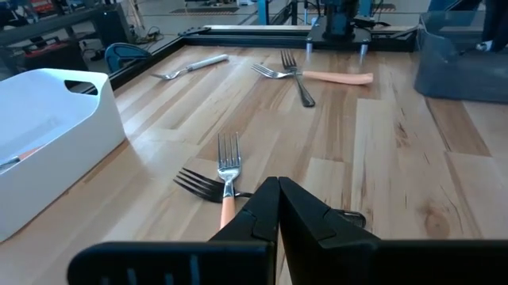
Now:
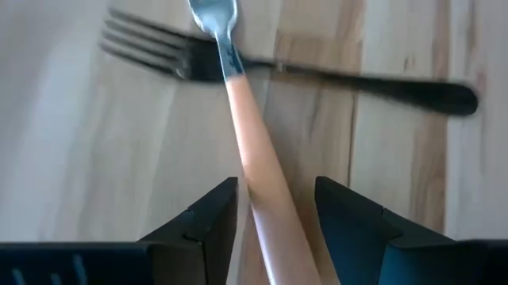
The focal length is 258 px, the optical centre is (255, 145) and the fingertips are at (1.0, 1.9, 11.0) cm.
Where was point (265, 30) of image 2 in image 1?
[251, 181]
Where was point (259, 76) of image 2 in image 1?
[242, 200]
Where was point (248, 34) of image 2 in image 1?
[243, 182]
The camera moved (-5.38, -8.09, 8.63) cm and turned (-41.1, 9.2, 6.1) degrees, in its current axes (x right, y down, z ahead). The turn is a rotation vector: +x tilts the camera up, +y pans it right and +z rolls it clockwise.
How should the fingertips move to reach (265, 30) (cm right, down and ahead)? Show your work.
In image 1: (251, 181)
Lens distortion: small
Corrected for the turn = (251, 181) rotated by (41.1, -9.2, -6.1) degrees = (195, -22)
Disparity in x = 195 - 265 = -70 px
Pixels from centre = 195 - 255 = -60 px
Depth = (focal length · move right - pixels from centre · move ahead) / disparity = (258 · (-5.38) - (-60) · 8.63) / (-70) = (-1388.04 - (-517.8)) / (-70) = -870.24 / (-70) = 12.4 cm
Right of the camera = (x - centre x) · depth / focal length = (265 - 255) · 12.4 / 258 = 0.5 cm
Down from the camera = (y - centre y) · depth / focal length = (30 - 145) · 12.4 / 258 = -5.5 cm
From the fingertips = (right, down, depth) - fingertips = (0.5, -5.5, 12.4) - (1.0, 1.9, 11.0) = (-0.5, -7.4, 1.4) cm
Is that point where the fingertips would close? no
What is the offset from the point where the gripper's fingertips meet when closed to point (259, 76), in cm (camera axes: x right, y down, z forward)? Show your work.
In image 1: (242, 200)
Lens distortion: small
Corrected for the turn = (242, 200) rotated by (41.1, -9.2, -6.1) degrees = (189, 5)
Disparity in y = 5 - 76 = -71 px
Pixels from centre = 5 - 145 = -140 px
Depth = (focal length · move down - pixels from centre · move ahead) / disparity = (258 · (-8.09) - (-140) · 8.63) / (-71) = (-2087.22 - (-1208.2)) / (-71) = -879.02 / (-71) = 12.4 cm
Right of the camera = (x - centre x) · depth / focal length = (259 - 255) · 12.4 / 258 = 0.2 cm
Down from the camera = (y - centre y) · depth / focal length = (76 - 145) · 12.4 / 258 = -3.3 cm
From the fingertips = (right, down, depth) - fingertips = (0.2, -3.3, 12.4) - (1.0, 1.9, 11.0) = (-0.8, -5.2, 1.4) cm
Is that point where the fingertips would close? no
